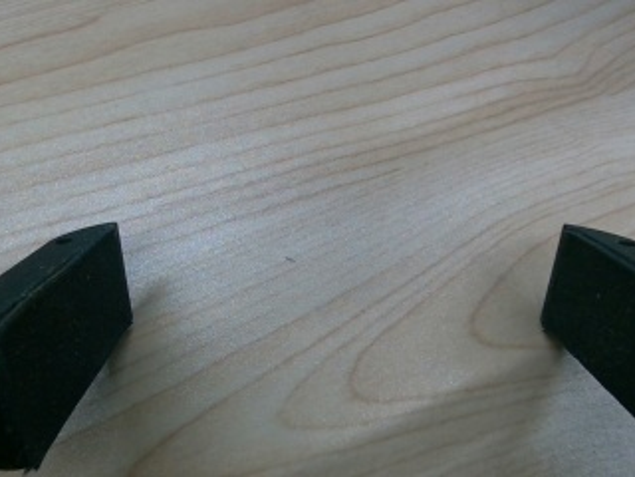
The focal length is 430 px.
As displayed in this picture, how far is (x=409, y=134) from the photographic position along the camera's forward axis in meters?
0.12

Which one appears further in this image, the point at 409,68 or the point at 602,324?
the point at 409,68

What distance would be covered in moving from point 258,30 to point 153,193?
6.3 cm

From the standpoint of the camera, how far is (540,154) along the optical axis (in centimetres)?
11.7

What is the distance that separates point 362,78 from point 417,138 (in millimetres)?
25

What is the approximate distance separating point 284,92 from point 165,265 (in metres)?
0.06

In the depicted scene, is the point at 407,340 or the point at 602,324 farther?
the point at 407,340

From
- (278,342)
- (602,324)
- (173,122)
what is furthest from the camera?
(173,122)

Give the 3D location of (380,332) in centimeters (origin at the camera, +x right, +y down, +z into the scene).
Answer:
(1.4, 2.1, 9.5)

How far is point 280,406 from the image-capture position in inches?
3.47

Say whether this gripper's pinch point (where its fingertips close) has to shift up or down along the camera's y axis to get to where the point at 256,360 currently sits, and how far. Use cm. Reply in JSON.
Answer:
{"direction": "down", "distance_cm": 2.4}

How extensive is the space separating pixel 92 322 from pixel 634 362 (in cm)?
8.8

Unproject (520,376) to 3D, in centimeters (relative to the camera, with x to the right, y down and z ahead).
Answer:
(4.3, 2.9, 9.3)

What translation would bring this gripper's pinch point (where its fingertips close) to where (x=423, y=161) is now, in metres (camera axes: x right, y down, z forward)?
(0.022, -0.022, 0.002)

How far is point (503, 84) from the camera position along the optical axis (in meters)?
0.13

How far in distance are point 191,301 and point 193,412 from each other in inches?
0.93

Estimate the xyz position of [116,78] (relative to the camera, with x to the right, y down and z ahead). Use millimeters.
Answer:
(-58, -46, 122)

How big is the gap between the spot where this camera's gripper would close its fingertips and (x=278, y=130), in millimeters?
36

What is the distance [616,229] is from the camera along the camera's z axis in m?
0.11

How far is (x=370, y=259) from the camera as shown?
0.336 feet

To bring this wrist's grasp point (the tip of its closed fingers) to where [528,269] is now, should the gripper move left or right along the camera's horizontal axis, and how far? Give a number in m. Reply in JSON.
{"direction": "right", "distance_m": 0.044}

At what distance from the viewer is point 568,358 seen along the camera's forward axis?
3.73 inches

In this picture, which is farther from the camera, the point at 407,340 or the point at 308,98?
the point at 308,98

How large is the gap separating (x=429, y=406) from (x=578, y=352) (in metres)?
0.03

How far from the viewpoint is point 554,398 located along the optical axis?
0.299 ft

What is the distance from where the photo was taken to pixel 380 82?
0.12 metres

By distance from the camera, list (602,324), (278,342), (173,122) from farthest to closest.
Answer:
(173,122) > (278,342) > (602,324)
